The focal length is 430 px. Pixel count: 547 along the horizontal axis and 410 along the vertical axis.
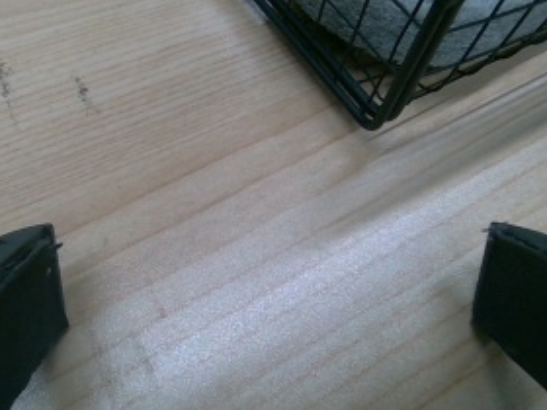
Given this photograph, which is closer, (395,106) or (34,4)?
(395,106)

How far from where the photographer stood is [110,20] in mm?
136

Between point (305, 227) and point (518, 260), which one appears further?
point (305, 227)

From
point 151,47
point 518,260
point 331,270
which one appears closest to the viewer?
point 518,260

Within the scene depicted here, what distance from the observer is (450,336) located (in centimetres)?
9.9

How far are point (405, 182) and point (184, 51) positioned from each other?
77 mm

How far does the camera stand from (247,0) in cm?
14.6

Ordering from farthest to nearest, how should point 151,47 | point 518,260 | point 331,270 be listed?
point 151,47, point 331,270, point 518,260

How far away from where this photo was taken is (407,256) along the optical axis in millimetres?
107

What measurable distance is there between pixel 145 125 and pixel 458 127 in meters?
0.089

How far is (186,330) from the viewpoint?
0.305 ft

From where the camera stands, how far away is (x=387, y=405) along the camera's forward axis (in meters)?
0.091

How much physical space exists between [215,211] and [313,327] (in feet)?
0.120

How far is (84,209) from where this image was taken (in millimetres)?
104

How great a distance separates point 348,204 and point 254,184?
25mm

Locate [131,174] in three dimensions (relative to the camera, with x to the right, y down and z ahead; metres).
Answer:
(-0.038, -0.008, 0.110)

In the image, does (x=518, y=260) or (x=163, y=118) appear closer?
(x=518, y=260)

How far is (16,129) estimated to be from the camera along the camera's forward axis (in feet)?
0.370

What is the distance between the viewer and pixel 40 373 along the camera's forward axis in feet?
0.278

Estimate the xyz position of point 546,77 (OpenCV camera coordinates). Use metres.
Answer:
(0.082, -0.039, 0.140)

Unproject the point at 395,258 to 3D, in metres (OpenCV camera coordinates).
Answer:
(0.029, 0.013, 0.107)

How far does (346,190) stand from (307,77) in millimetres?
40

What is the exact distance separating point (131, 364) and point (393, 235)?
0.069m
